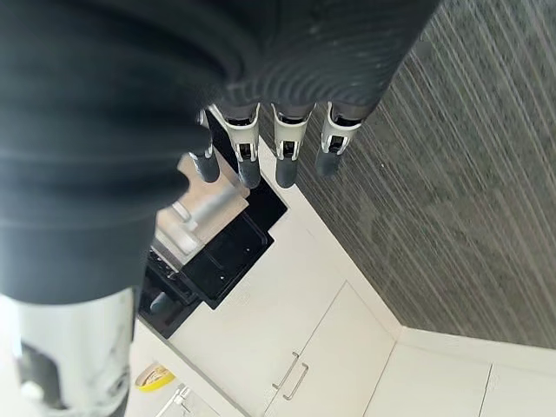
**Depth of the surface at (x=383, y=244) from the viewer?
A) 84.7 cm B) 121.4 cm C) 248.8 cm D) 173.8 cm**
B

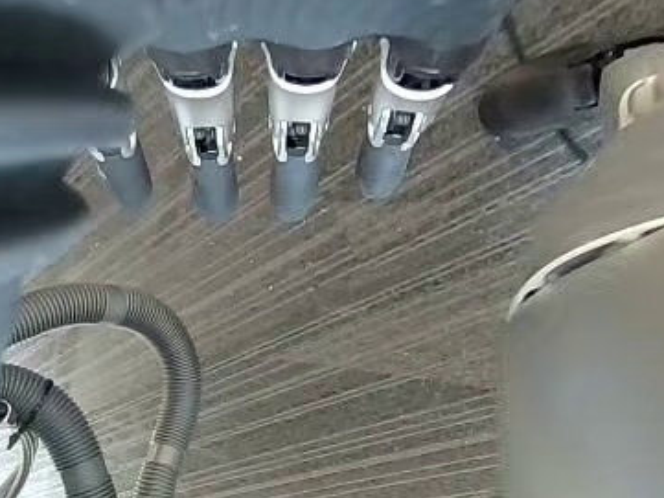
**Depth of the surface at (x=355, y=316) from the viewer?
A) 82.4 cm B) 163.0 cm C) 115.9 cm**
A

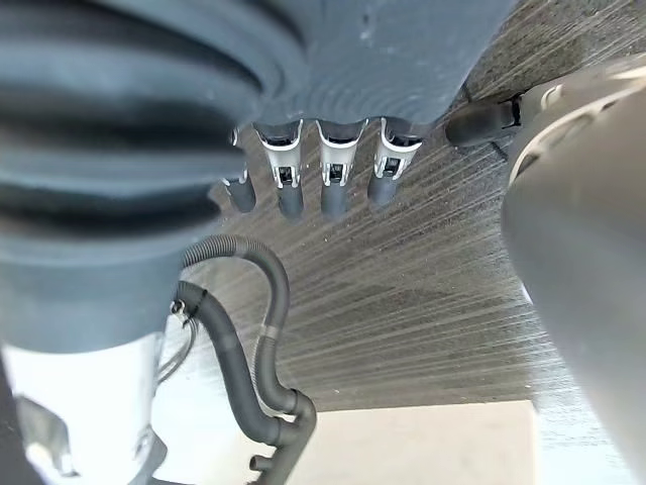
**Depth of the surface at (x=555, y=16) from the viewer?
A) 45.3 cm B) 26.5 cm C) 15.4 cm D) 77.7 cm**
A

